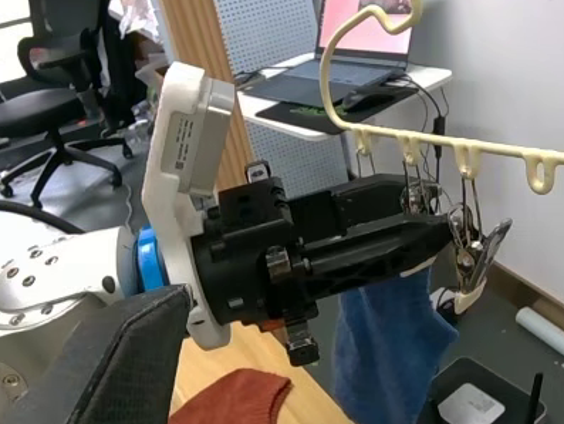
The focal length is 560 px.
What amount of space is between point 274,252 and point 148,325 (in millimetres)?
132

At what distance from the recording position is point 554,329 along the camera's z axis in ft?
4.02

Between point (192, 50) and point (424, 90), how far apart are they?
0.70 meters

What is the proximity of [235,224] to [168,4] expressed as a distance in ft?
1.10

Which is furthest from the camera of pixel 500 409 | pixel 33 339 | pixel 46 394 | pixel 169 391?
pixel 500 409

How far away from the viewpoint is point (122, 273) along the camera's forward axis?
0.768ft

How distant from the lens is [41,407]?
0.07 m

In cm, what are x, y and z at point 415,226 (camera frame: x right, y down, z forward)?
(5.6, 0.6, 22.9)

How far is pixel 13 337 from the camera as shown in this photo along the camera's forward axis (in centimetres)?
21.6

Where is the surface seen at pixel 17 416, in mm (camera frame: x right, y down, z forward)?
(-30, 24, 66)

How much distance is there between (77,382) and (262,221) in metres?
0.15

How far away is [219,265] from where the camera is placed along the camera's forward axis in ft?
0.73

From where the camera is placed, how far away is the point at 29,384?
22.5 cm

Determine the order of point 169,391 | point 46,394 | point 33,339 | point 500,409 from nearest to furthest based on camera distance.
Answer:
point 46,394 → point 169,391 → point 33,339 → point 500,409

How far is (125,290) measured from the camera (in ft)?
0.76

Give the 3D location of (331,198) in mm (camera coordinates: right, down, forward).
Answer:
(23, -6, 248)

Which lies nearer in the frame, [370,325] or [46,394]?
[46,394]

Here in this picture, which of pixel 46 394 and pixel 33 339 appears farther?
pixel 33 339

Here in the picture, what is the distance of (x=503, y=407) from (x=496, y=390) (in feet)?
0.14

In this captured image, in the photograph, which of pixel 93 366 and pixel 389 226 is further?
pixel 389 226

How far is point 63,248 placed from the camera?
0.796ft

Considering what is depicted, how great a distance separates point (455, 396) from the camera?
1077 millimetres
